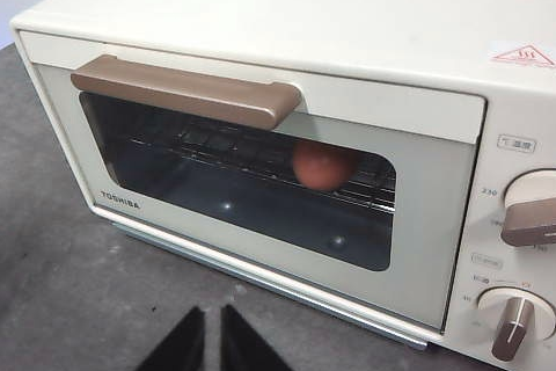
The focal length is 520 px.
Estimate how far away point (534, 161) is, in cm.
21.0
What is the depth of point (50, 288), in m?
0.438
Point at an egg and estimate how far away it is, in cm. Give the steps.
Position in the image: (322, 166)
Edges: (292, 160), (352, 173)
Span in pixels = sqrt((352 - 292)^2 + (173 - 160)^2) = 61 px
Actual span ≈ 3.5 cm
Distance = focal length * actual span / span in pixels = 520 * 3.5 / 61 = 29.8 cm
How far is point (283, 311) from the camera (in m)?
0.383
